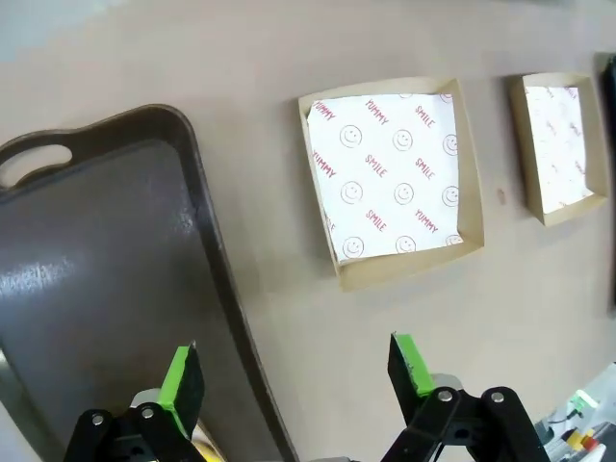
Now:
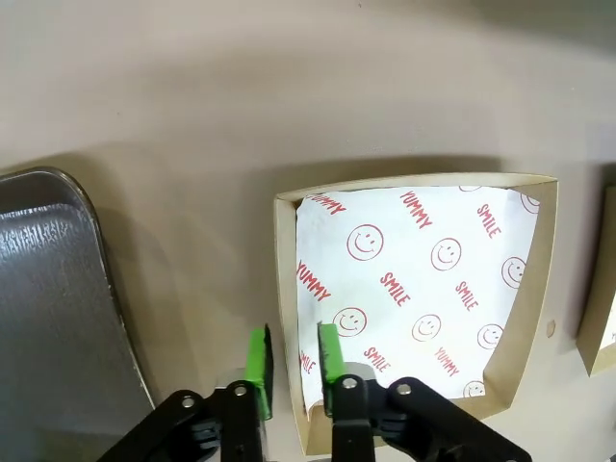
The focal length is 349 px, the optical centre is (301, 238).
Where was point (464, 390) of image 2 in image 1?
[446, 240]
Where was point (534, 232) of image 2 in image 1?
[455, 114]
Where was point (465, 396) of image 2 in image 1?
[448, 244]
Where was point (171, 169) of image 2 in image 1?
[227, 107]
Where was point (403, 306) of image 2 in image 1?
[384, 177]
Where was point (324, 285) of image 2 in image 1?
[331, 166]
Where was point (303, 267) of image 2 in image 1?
[316, 154]
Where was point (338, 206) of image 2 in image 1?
[331, 114]
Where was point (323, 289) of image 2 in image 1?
[331, 169]
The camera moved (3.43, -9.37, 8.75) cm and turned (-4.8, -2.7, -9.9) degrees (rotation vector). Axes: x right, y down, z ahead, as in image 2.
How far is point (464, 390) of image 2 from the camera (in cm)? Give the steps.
Same point in image 1: (446, 240)
Lens distortion: too large to triangulate
Estimated depth ≈ 19.2 cm
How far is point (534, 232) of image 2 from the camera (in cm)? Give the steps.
Same point in image 1: (455, 114)
Lens distortion: too large to triangulate
Estimated depth ≈ 15.0 cm
